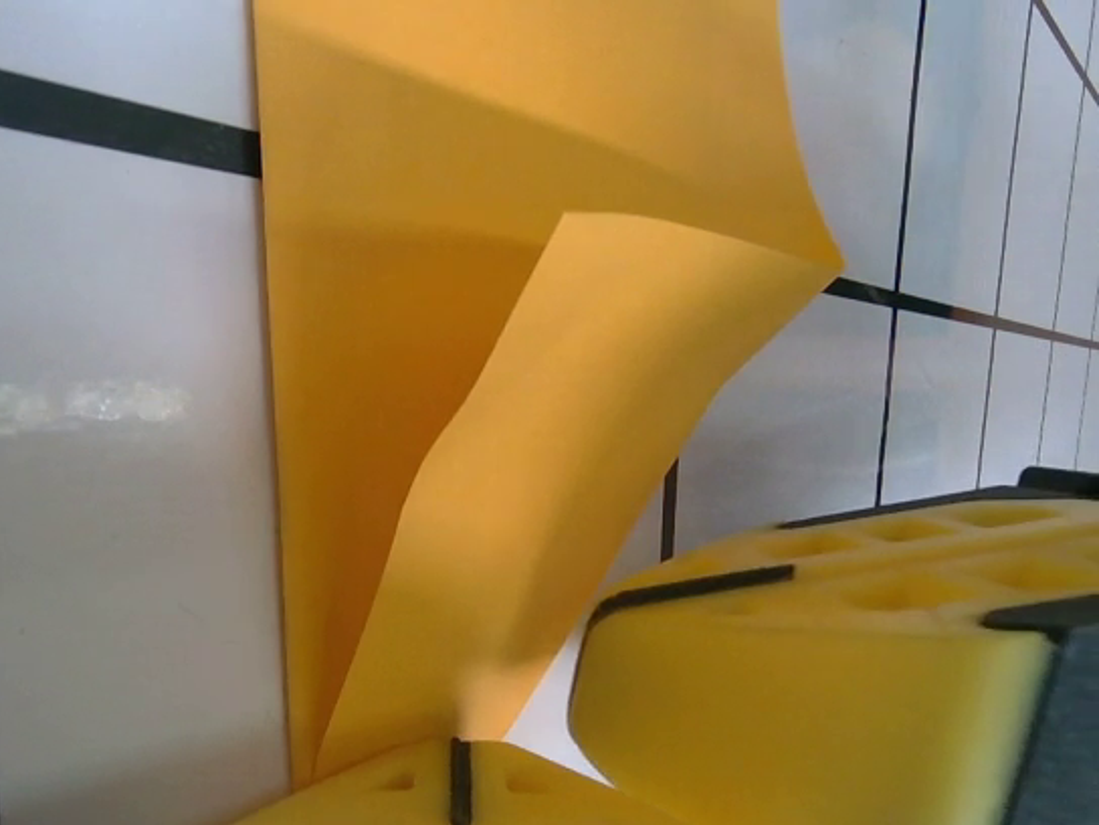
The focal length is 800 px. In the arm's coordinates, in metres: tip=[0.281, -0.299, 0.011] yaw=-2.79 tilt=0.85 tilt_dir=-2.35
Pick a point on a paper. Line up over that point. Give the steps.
Paper: pixel (475, 364)
Where the gripper would land: (460, 781)
Gap right in the image ≈ 0.005 m
Gap up in the image ≈ 0.048 m
Image right, in the arm's axes = (cos(yaw), sin(yaw)) = (cos(-2.79), sin(-2.79)) = (-0.939, -0.344)
Image up, in the arm's axes = (-sin(yaw), cos(yaw)) = (0.344, -0.939)
Move = gap right · image right + gap up · image up = 0.005 · (-0.939, -0.344) + 0.048 · (0.344, -0.939) = (0.012, -0.047) m
Goal = tip + move = (0.281, -0.299) + (0.012, -0.047) = (0.293, -0.346) m
Distance to move = √(0.012² + (-0.047)²) = 0.049 m
Lined up already (within 0.02 m)? 0.049 ≥ 0.02, so no
